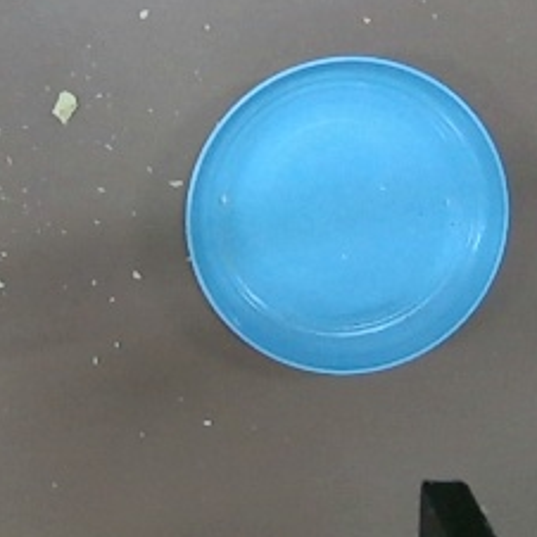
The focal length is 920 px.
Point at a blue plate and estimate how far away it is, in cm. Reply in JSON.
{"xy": [348, 203], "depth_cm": 58.1}
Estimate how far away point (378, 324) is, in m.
0.590
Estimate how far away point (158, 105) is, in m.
0.574
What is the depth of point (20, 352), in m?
0.594
